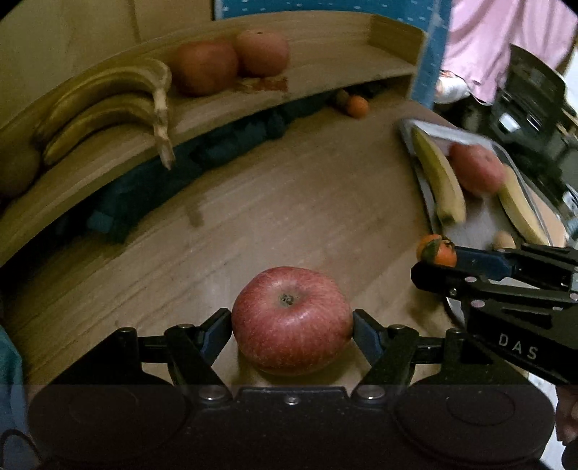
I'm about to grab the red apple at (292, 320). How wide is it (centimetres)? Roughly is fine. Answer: 7 centimetres.
